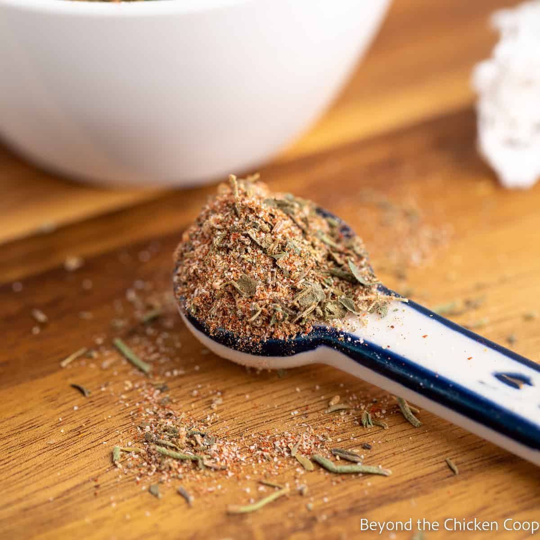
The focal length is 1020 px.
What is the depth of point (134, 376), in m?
0.177
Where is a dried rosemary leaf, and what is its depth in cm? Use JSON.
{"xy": [349, 467], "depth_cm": 16.0}
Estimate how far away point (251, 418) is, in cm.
16.9
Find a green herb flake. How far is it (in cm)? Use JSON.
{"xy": [131, 356], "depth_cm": 18.0}
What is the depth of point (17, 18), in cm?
17.5
